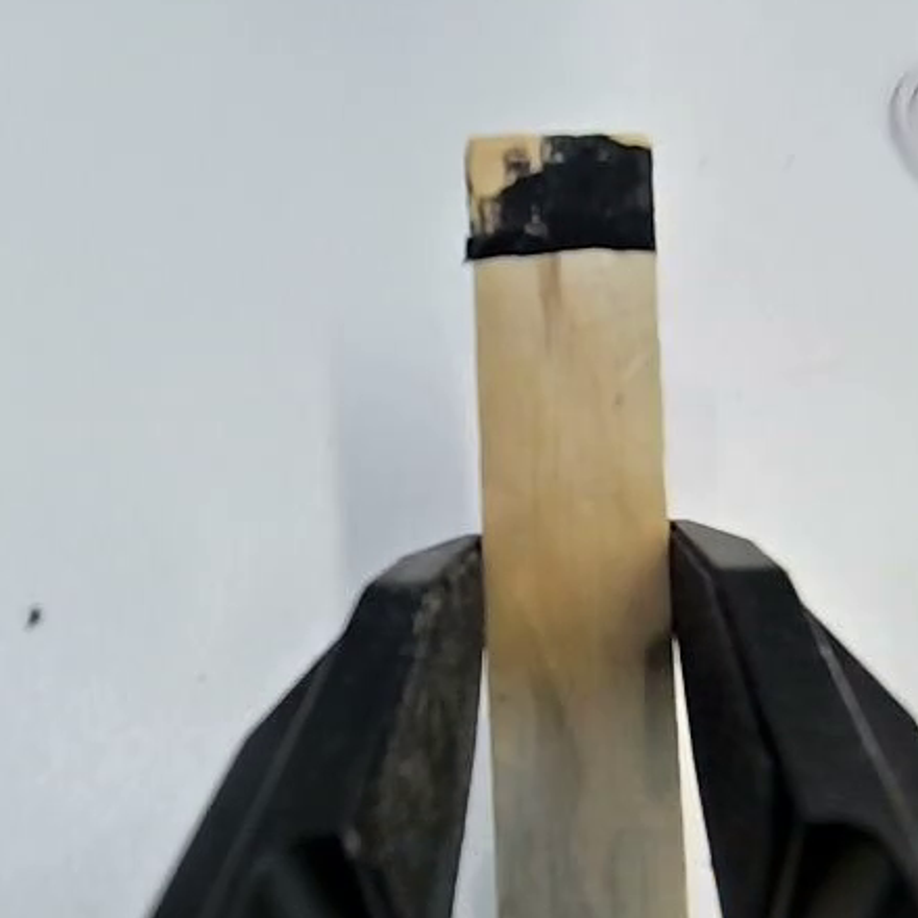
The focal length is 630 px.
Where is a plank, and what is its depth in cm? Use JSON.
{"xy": [591, 904], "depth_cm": 8.7}
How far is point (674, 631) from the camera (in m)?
0.089
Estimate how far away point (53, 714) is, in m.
0.126
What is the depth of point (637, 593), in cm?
8.8
